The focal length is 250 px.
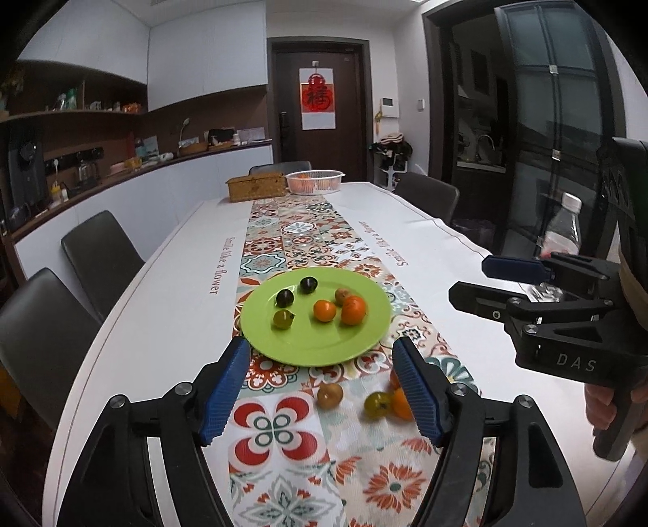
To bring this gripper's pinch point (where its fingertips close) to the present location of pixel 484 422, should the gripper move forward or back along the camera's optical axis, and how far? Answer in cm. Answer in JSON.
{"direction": "back", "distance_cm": 7.3}

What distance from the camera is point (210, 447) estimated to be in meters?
0.194

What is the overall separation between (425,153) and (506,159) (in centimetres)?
165.9

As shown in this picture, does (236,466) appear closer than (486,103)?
Yes

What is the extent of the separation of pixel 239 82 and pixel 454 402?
213.5 centimetres

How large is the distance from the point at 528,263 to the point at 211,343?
38.1cm

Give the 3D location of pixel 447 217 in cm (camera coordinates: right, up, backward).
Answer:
(39.9, 18.4, -70.2)

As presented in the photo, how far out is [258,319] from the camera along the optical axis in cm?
35.1

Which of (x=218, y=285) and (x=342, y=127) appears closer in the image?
(x=218, y=285)

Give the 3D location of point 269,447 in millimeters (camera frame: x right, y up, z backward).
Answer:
(-52, -171, -201)

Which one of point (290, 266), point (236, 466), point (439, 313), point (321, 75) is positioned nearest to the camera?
point (236, 466)

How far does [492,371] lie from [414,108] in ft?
7.470

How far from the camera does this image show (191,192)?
1785mm

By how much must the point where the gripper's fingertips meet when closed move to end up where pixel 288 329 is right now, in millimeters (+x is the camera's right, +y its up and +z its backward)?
(-46, -42, -212)

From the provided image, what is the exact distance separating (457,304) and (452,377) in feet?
0.577

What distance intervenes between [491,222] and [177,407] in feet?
9.257

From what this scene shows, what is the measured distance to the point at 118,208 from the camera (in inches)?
38.12

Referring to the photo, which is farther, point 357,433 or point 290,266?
point 290,266

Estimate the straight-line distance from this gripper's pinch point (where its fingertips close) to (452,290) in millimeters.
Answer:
88

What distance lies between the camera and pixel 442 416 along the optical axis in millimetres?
66

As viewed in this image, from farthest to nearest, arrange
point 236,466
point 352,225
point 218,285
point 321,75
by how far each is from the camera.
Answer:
point 321,75, point 352,225, point 218,285, point 236,466

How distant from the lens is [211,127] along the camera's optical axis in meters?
1.767

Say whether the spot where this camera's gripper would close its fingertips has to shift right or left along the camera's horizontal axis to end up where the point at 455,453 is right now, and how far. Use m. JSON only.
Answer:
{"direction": "right", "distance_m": 0.038}

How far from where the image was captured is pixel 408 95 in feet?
5.738

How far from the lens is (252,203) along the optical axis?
0.982 metres

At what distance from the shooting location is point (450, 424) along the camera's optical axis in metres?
0.063

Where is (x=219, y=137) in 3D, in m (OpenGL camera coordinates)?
(-0.876, 1.190, -1.789)
